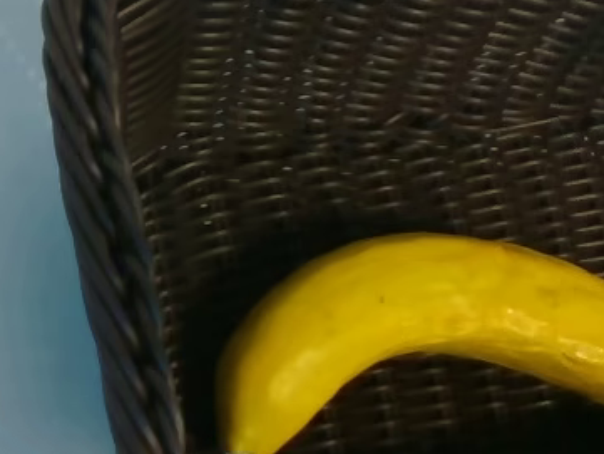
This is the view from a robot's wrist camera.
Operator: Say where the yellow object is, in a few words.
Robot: in the dark woven basket
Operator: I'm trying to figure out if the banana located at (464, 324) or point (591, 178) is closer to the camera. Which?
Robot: banana located at (464, 324)
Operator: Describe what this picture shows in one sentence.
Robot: A shiny yellow banana, possibly a fake one, lies in a dark brown woven basket on a pale bluish surface.
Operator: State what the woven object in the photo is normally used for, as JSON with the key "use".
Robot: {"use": "holding or carrying things"}
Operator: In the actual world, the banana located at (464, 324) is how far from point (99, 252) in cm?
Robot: 8.5
